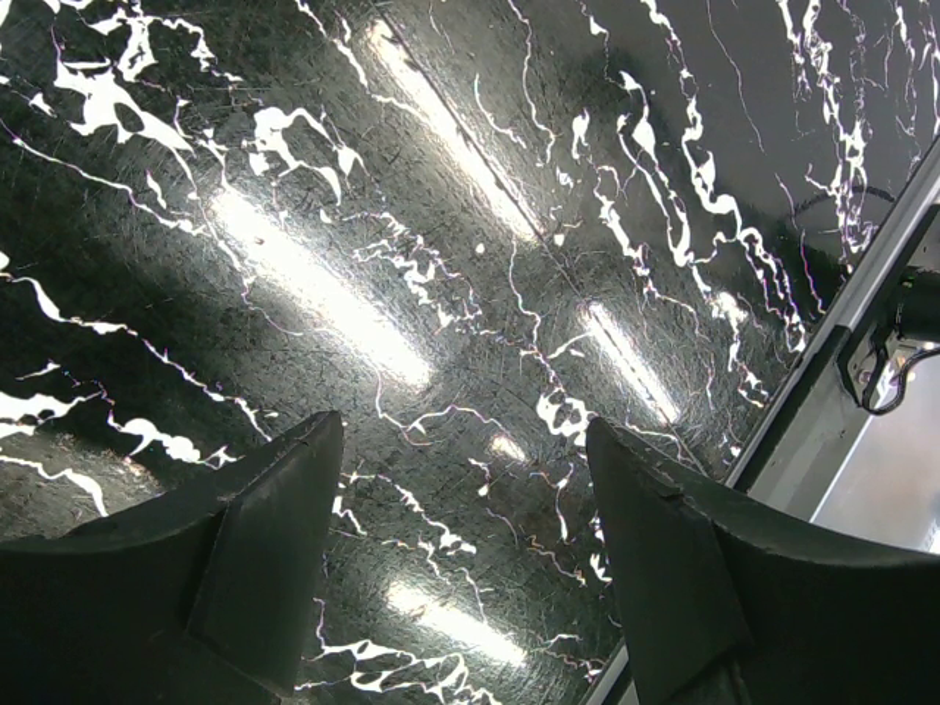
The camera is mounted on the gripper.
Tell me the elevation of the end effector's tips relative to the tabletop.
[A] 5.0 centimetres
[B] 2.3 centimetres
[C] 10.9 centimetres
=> C
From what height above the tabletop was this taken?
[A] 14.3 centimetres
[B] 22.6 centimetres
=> B
